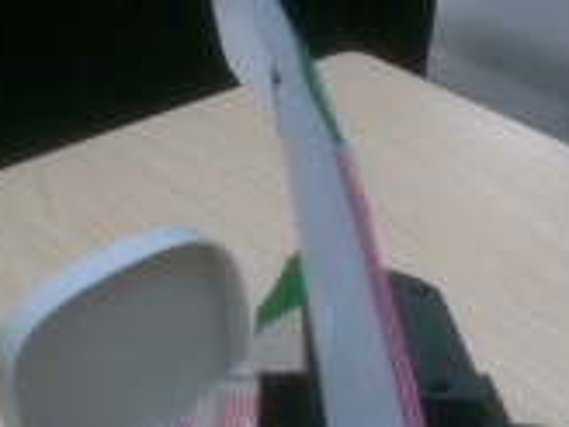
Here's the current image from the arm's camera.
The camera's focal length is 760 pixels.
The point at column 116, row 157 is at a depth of 0.58 m.
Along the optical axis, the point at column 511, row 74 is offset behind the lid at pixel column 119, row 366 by 1.96 m.
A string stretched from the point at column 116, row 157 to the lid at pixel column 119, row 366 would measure 0.40 m.
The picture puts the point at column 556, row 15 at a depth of 2.52 m.
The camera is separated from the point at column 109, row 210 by 0.52 m.
